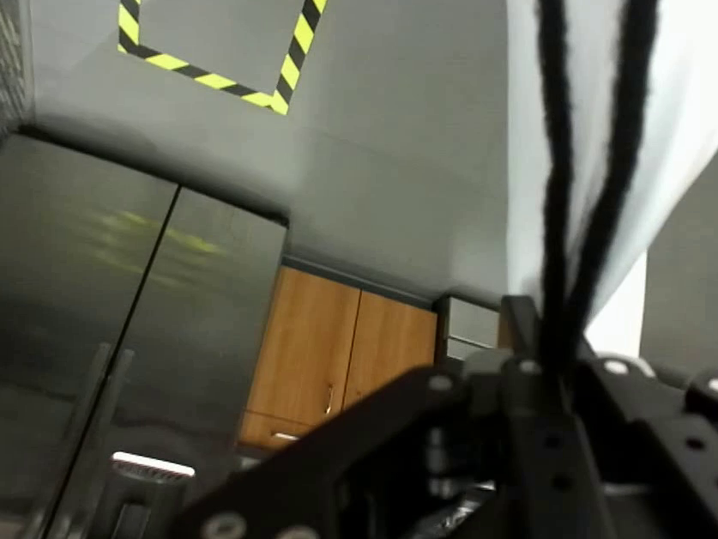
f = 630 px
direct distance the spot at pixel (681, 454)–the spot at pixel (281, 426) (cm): 232
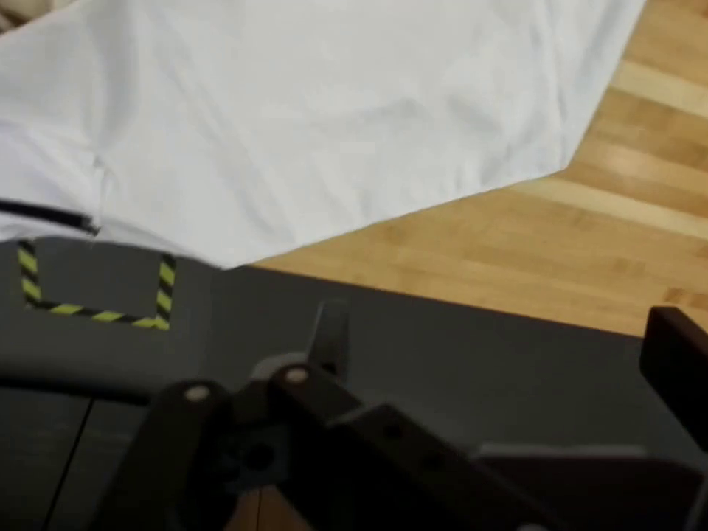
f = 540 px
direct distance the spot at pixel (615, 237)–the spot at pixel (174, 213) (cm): 49
